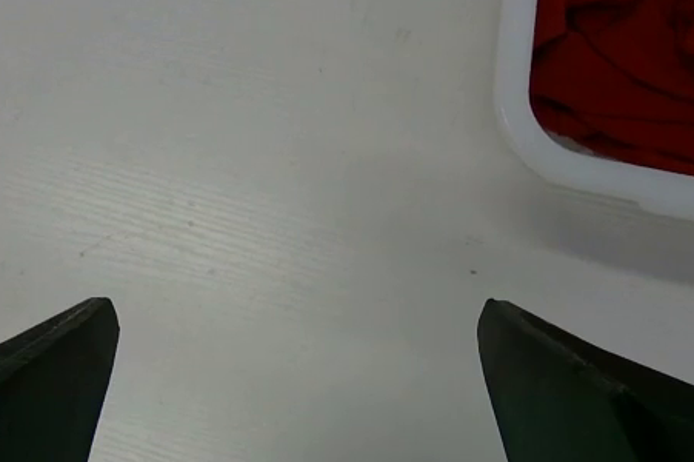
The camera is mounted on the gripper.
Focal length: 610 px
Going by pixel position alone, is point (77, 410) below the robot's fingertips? Yes.
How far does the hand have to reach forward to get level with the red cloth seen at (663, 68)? 18.2 centimetres.
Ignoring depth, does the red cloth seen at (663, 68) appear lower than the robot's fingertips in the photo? No.
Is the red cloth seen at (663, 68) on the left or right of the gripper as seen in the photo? Right.
